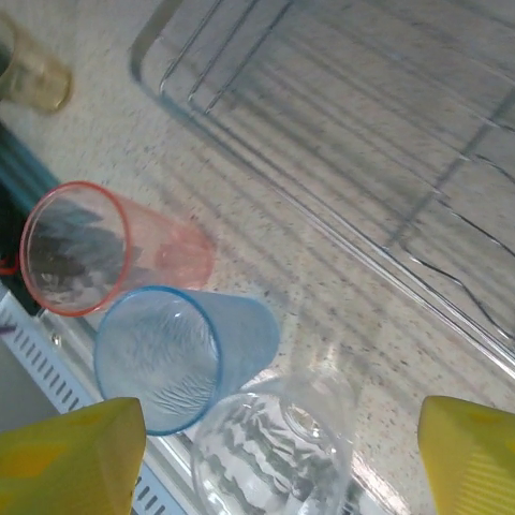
Using the light blue cup at [181, 354] as the anchor, which vertical direction in the image is the amber cup at [10, 58]? Answer up or down.
Answer:
Up
To place the amber cup at [10, 58] at the light blue cup at [181, 354], which direction across the image would it travel, left or right?
Answer:
Right
